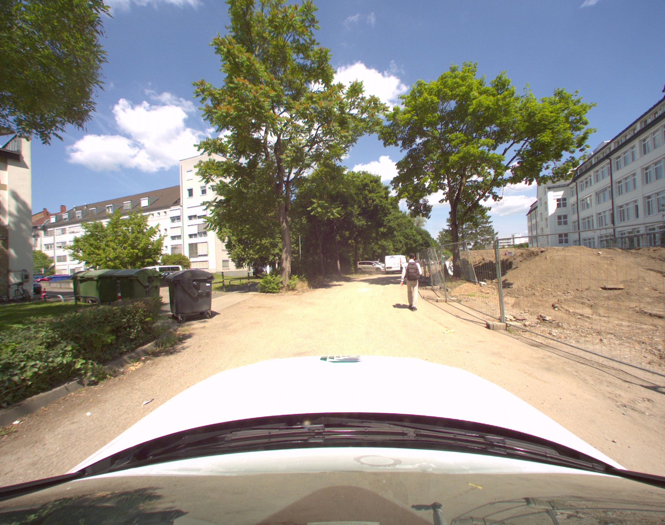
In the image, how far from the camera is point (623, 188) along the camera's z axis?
38.3m

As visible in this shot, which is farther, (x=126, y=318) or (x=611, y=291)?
(x=611, y=291)

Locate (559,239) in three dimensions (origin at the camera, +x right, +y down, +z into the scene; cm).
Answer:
(5073, -480, 5686)

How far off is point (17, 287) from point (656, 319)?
2504 centimetres

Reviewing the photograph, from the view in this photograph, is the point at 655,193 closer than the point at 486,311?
No

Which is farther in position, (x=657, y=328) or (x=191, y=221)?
(x=191, y=221)

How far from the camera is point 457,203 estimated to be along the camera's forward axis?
16.2 m

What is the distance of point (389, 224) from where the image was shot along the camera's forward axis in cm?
2522

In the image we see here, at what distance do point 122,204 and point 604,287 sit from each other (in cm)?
6764

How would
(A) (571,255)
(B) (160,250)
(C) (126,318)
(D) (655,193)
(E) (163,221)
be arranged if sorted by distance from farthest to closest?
(E) (163,221), (D) (655,193), (B) (160,250), (A) (571,255), (C) (126,318)

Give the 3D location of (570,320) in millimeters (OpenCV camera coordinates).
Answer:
(5296, 1337, 5647)

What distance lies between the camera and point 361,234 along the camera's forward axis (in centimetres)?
2647

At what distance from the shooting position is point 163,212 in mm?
44558

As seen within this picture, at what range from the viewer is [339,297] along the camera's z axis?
430 inches

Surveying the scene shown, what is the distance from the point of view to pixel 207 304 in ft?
23.6

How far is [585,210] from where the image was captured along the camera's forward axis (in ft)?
164

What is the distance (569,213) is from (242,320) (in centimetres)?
7467

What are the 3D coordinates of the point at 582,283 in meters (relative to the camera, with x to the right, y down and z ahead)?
(9.99, 0.90, 10.15)

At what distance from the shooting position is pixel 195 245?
41574 millimetres

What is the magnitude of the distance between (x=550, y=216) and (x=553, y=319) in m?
69.3

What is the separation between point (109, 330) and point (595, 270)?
1575 centimetres

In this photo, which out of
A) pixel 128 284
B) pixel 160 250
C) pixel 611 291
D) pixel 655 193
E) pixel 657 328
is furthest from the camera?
pixel 655 193

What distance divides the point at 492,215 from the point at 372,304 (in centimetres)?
6976
